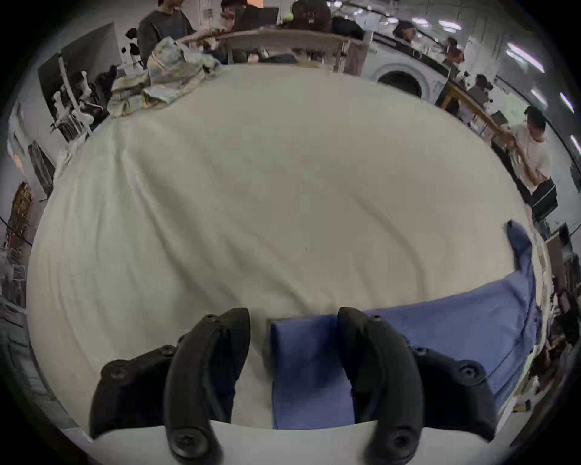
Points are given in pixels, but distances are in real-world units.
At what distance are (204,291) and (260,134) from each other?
0.585ft

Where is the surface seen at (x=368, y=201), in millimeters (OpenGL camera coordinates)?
(75, 30, -154)

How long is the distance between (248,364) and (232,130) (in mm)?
240

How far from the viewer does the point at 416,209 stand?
0.16 m

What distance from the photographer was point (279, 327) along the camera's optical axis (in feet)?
0.32

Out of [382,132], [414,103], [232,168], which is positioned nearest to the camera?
[232,168]

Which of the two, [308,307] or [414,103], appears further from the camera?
[414,103]

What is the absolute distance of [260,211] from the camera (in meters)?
0.14

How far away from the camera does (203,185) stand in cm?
14.5

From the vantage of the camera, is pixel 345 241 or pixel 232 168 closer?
pixel 345 241

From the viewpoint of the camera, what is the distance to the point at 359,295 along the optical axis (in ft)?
0.38

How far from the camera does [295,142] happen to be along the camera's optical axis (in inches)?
7.16

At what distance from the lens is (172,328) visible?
9.2 cm

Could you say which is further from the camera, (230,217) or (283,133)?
(283,133)

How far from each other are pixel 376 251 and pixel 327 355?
0.295 ft

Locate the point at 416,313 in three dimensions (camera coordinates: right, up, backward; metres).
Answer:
(0.104, -0.067, -0.108)

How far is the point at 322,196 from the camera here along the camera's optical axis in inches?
5.91

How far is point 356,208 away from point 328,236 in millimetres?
42

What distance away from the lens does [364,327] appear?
0.257ft

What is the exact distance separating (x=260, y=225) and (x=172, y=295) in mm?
87

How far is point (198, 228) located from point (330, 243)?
0.11 meters

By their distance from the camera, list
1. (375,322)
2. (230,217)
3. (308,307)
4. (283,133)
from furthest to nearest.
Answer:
(283,133)
(230,217)
(308,307)
(375,322)

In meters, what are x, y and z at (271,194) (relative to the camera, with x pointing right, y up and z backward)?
(-0.017, 0.033, -0.146)
